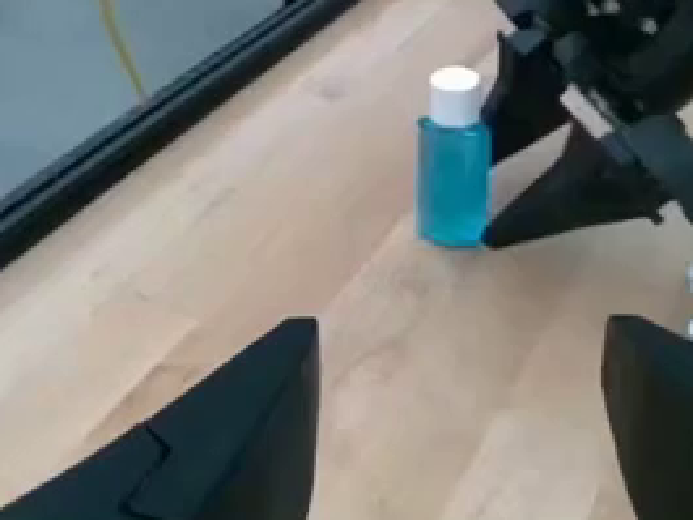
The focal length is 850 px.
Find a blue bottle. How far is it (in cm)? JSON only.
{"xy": [456, 150], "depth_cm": 38.8}
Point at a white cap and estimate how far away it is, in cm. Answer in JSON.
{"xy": [456, 82], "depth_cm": 37.7}
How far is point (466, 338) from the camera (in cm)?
37.4
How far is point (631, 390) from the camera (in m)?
0.096
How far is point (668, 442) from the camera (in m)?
0.087
